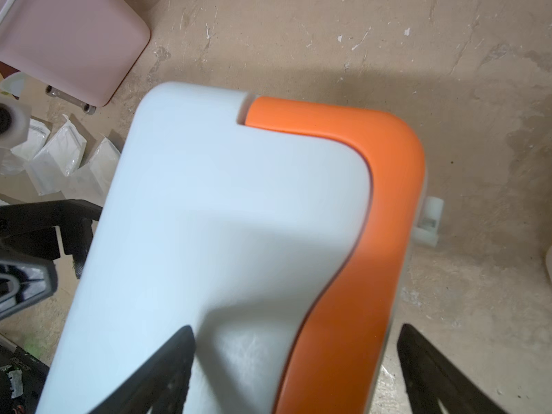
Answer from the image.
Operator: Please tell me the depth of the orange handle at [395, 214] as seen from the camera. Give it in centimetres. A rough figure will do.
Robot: 8 centimetres
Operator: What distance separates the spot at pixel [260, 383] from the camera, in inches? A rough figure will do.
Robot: 3 inches
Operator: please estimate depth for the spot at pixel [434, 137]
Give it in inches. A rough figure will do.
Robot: 8 inches
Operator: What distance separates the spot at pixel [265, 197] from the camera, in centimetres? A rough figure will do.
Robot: 10 centimetres
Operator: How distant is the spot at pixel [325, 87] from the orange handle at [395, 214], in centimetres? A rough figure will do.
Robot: 22 centimetres
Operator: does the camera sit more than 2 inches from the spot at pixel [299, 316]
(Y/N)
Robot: Y
